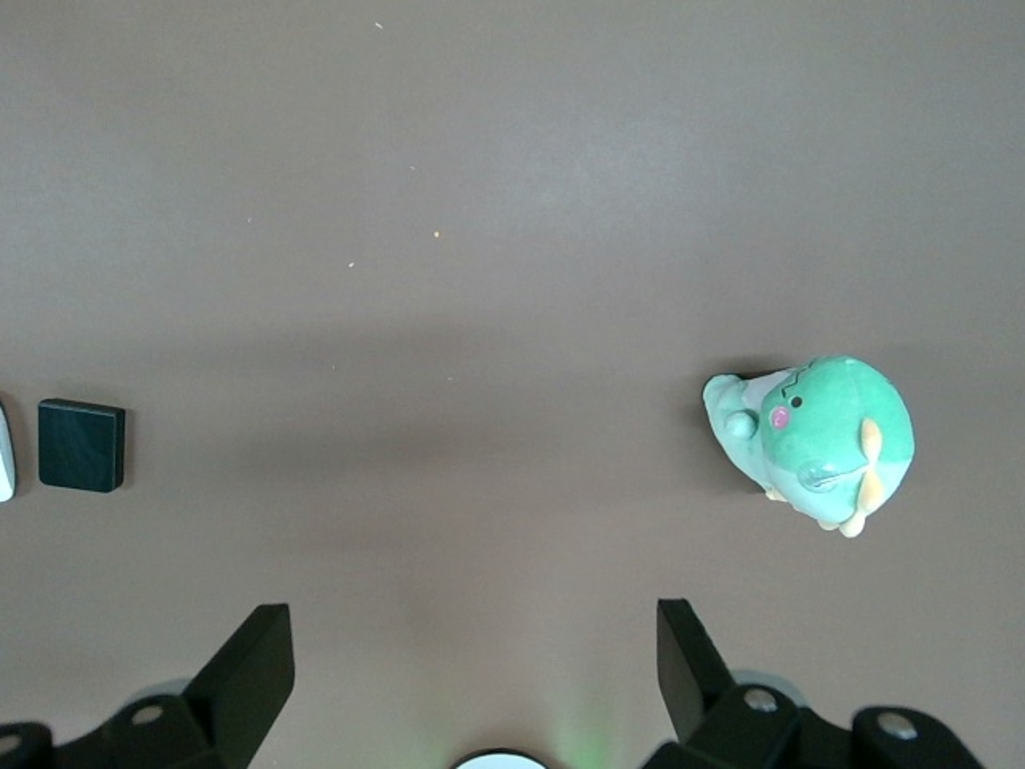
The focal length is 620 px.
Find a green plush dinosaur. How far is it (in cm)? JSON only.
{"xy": [815, 438], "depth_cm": 43.5}
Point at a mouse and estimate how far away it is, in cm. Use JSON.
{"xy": [5, 450], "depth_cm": 59.7}
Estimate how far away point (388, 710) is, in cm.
68.2
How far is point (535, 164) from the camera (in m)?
0.55
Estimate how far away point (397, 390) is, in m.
0.60
